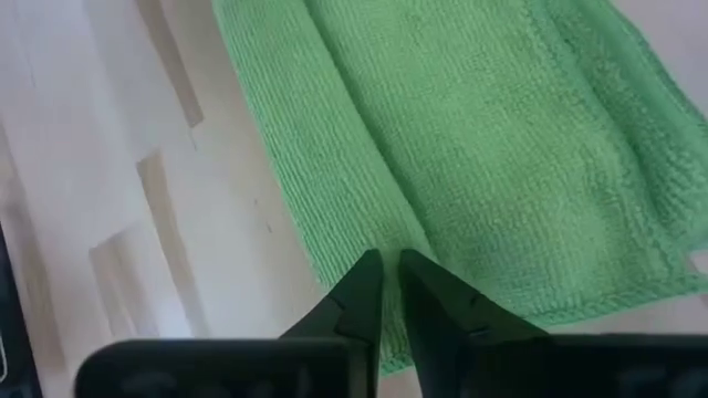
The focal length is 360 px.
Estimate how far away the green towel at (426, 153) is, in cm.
11.0
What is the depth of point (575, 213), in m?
0.106
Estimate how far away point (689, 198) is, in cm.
9.7
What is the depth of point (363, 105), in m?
0.130
